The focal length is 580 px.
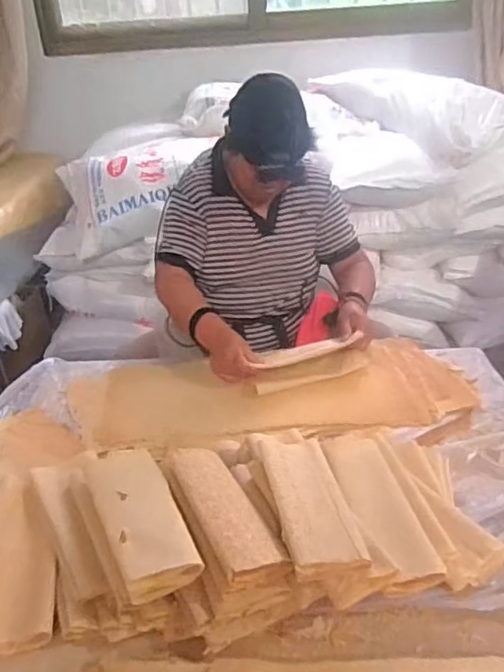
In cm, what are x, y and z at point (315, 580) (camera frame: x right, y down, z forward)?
(8.1, 31.1, 72.0)

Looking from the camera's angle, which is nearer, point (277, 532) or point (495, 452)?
point (277, 532)

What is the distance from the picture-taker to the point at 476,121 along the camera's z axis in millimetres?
2051

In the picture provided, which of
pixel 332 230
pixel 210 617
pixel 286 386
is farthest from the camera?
pixel 332 230

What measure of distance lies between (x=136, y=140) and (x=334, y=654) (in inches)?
80.31

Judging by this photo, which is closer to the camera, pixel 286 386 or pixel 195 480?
pixel 195 480

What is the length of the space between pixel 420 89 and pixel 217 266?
123.7 centimetres

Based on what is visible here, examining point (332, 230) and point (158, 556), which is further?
point (332, 230)

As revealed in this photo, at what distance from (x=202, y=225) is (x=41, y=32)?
62.16 inches

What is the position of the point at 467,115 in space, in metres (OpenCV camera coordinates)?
(0.743, -0.759, 2.069)

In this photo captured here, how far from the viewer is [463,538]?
0.805 meters

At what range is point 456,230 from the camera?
6.886 ft

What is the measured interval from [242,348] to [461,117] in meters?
1.379

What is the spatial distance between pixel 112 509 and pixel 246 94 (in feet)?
3.055

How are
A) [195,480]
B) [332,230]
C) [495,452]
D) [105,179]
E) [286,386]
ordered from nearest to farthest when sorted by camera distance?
1. [195,480]
2. [495,452]
3. [286,386]
4. [332,230]
5. [105,179]

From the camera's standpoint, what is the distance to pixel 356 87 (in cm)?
228.8

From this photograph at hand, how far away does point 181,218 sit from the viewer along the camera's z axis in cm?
138.2

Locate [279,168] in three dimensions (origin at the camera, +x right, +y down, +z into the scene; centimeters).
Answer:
(5.9, -36.1, 128.2)

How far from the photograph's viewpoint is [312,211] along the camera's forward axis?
148.1 centimetres

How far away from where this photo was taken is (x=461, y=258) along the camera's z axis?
217.4cm

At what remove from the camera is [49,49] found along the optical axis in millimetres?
2458

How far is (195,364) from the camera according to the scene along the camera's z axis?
4.388ft

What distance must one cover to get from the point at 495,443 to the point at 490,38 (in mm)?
1806
